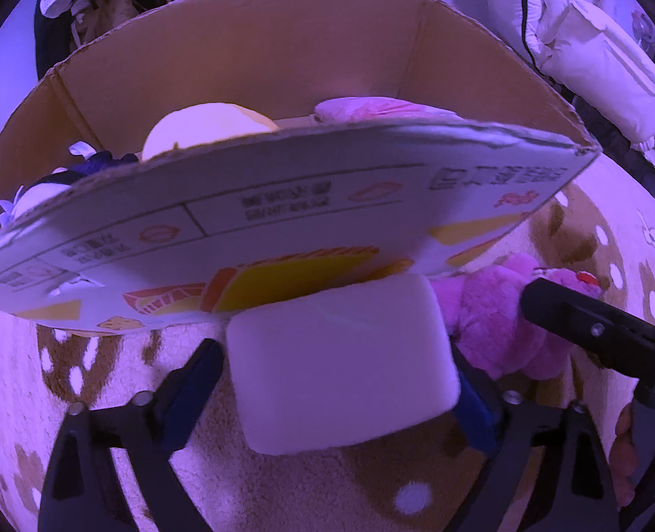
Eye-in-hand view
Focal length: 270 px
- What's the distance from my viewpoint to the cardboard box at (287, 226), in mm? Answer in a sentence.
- The range from the camera to the cardboard box at (287, 226) is 53 millimetres.
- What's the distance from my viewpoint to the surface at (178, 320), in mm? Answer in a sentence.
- Looking through the camera, the surface at (178, 320) is about 111 millimetres away.
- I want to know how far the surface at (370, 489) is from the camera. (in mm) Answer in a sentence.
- The surface at (370, 489) appears at a camera distance of 99 millimetres.
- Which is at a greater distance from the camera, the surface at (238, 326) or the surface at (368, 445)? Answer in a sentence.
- In terms of distance to the camera, between the surface at (238, 326) and the surface at (368, 445) the larger belongs to the surface at (368, 445).
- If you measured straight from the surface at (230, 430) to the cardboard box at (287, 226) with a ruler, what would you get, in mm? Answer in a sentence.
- The cardboard box at (287, 226) lies at a distance from the surface at (230, 430) of about 111 millimetres.
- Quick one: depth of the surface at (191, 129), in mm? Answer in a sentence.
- The camera depth at the surface at (191, 129) is 115 millimetres.
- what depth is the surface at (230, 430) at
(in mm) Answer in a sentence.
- The distance from the camera to the surface at (230, 430) comes out to 108 millimetres.
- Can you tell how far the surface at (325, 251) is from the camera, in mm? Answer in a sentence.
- Along the camera's viewing axis, the surface at (325, 251) is 71 millimetres out.
